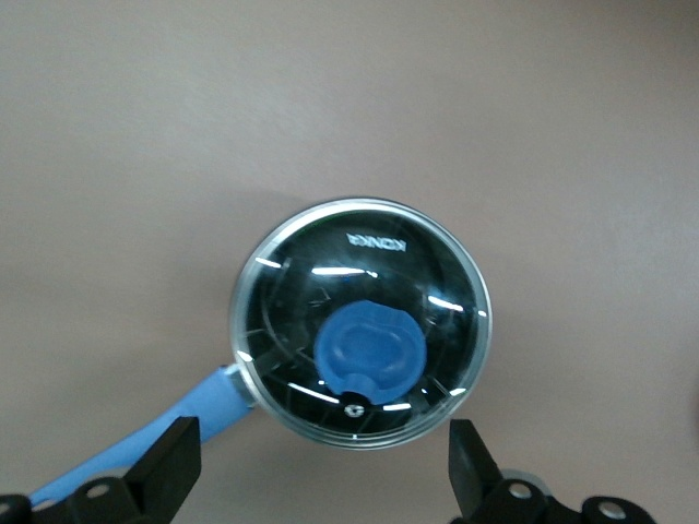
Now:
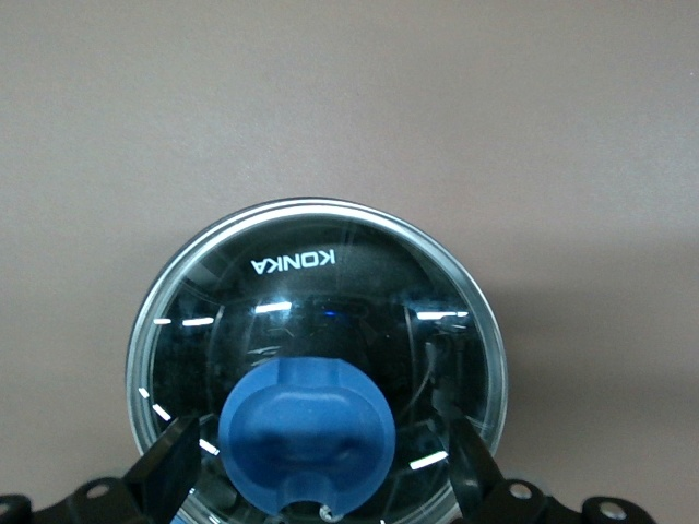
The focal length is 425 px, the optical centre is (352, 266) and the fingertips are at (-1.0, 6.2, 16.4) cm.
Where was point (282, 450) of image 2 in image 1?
[353, 357]
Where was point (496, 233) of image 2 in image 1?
[498, 255]
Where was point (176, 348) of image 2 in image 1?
[281, 278]
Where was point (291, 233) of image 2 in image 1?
[379, 221]
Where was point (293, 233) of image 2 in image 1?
[381, 221]
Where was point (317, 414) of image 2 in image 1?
[380, 342]
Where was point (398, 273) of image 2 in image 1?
[440, 270]
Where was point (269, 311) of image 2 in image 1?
[354, 270]
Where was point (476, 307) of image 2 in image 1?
[481, 307]
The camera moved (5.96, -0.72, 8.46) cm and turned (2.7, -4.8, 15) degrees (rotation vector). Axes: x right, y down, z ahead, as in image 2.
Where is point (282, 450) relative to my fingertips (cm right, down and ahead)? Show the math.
In image 1: (353, 357)
Lens distortion: small
Corrected for the turn = (353, 357) rotated by (-2.7, 4.8, -15) degrees = (415, 370)
Parallax in x = 415 - 282 = 133 px
Pixels from centre = 415 - 352 = 63 px
Depth = (focal length · move right - pixels from centre · move ahead) / parallax = (425 · 5.96 - 63 · 8.46) / 133 = (2533 - 532.98) / 133 = 2000.02 / 133 = 15.0 cm
Right of the camera = (x - centre x) · depth / focal length = (282 - 352) · 15.0 / 425 = -2.5 cm
Down from the camera = (y - centre y) · depth / focal length = (450 - 266) · 15.0 / 425 = 6.5 cm
From the fingertips = (right, down, depth) - fingertips = (-2.5, 6.5, 15.0) - (-1.0, 6.2, 16.4) = (-1.5, 0.3, -1.4) cm
Between the fingers? yes
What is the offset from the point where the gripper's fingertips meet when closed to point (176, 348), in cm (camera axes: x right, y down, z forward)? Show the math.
In image 1: (281, 278)
Lens distortion: small
Corrected for the turn = (281, 278) rotated by (-2.7, 4.8, -15) degrees = (325, 311)
Parallax in x = 325 - 176 = 149 px
Pixels from centre = 325 - 352 = -27 px
Depth = (focal length · move right - pixels from centre · move ahead) / parallax = (425 · 5.96 - (-27) · 8.46) / 149 = (2533 - (-228.42)) / 149 = 2761.42 / 149 = 18.5 cm
Right of the camera = (x - centre x) · depth / focal length = (176 - 352) · 18.5 / 425 = -7.7 cm
Down from the camera = (y - centre y) · depth / focal length = (348 - 266) · 18.5 / 425 = 3.6 cm
From the fingertips = (right, down, depth) - fingertips = (-7.7, 3.6, 18.5) - (-1.0, 6.2, 16.4) = (-6.7, -2.6, 2.1) cm
Between the fingers? no
